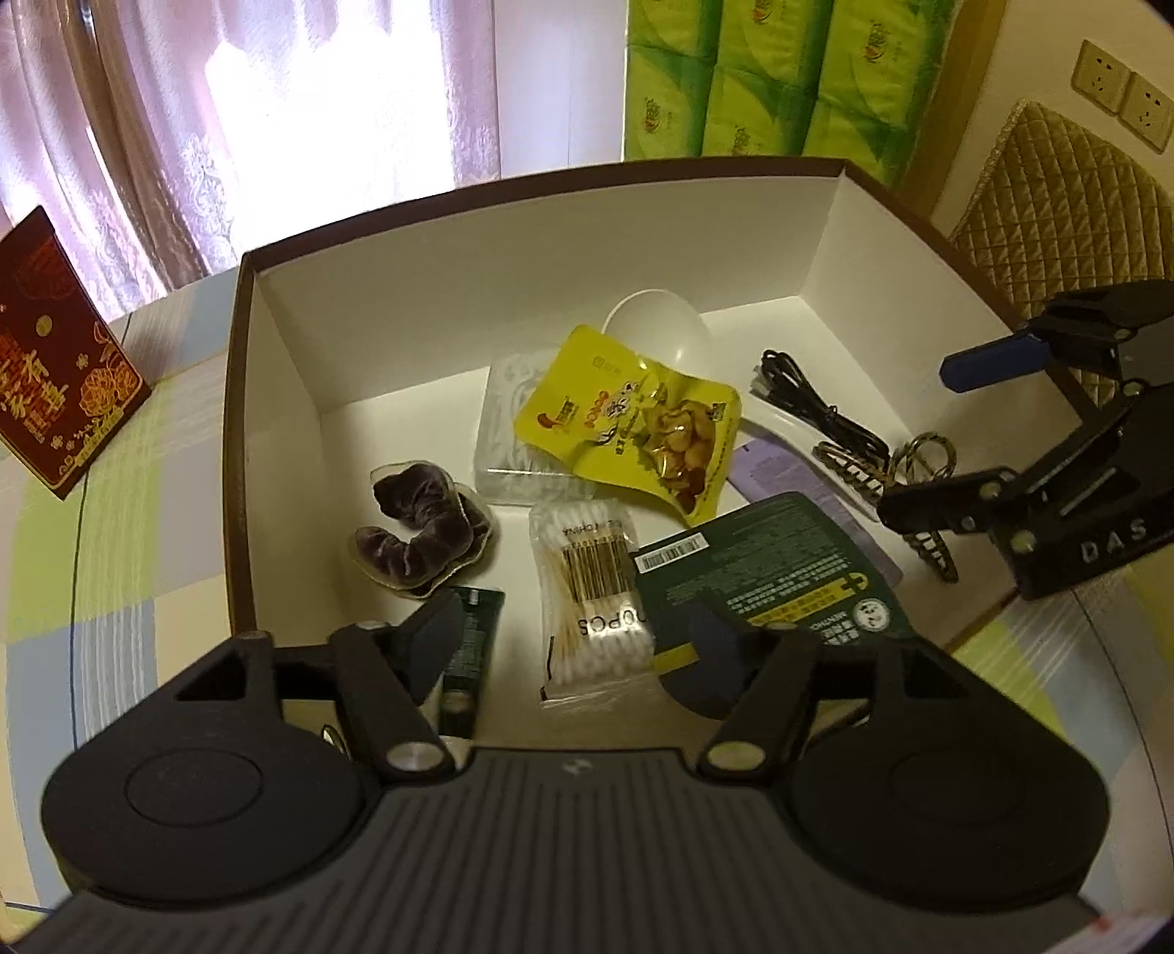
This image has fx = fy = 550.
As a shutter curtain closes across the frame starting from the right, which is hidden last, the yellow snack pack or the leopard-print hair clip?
The yellow snack pack.
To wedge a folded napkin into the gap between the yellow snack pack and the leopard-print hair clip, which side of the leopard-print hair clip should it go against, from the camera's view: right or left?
Left.
